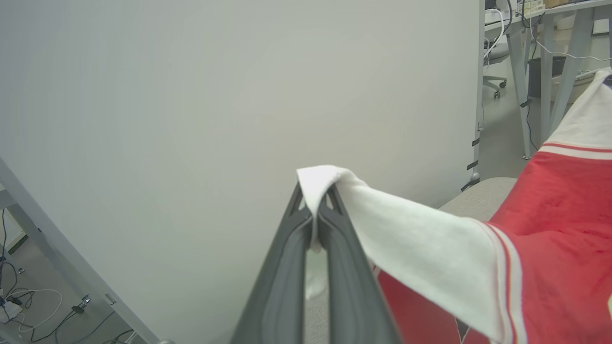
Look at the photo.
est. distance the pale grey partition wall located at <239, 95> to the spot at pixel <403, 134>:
46.2 cm.
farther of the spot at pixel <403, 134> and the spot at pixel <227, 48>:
The spot at pixel <403, 134>.
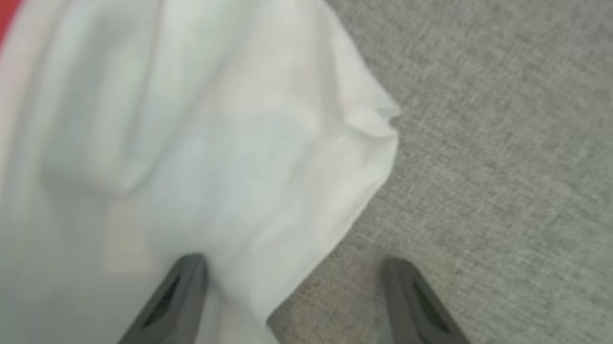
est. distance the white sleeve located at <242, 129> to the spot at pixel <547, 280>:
7.3 cm.
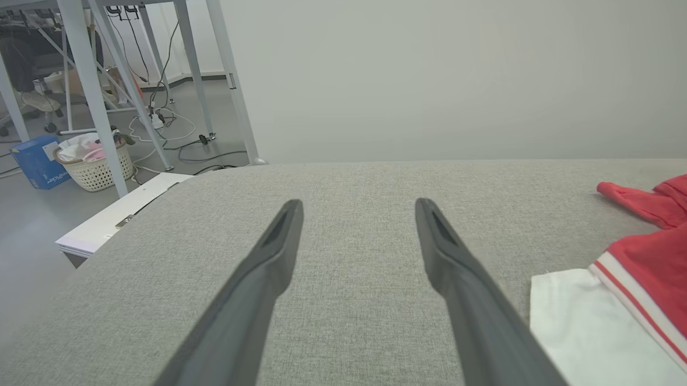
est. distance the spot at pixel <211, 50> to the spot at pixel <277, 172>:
261.7 cm.
